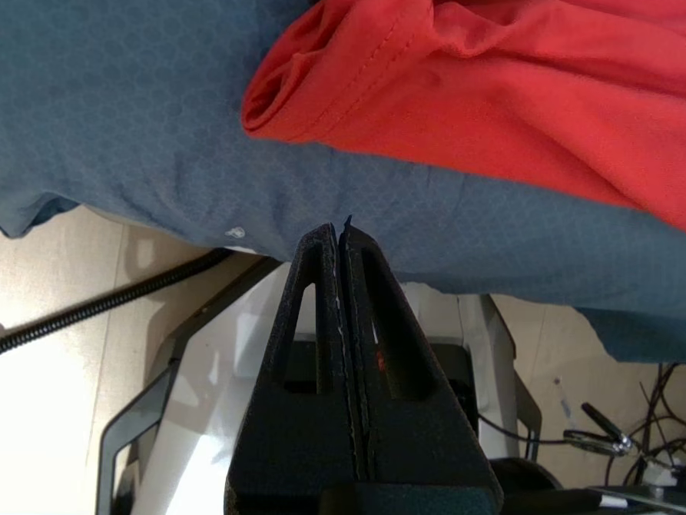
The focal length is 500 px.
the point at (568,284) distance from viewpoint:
34.5 centimetres
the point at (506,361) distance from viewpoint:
71.5 centimetres
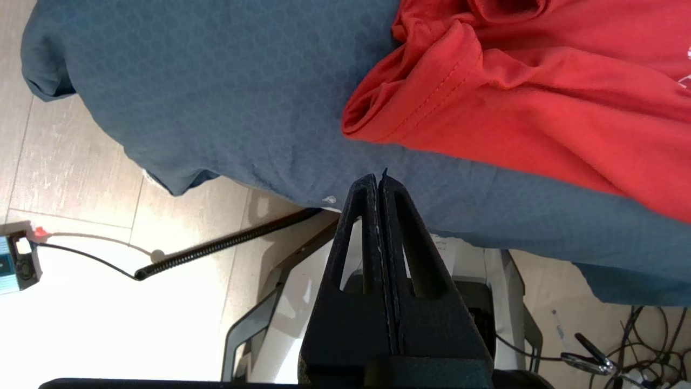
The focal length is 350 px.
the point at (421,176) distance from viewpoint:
24.4 centimetres
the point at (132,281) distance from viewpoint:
72.0 centimetres
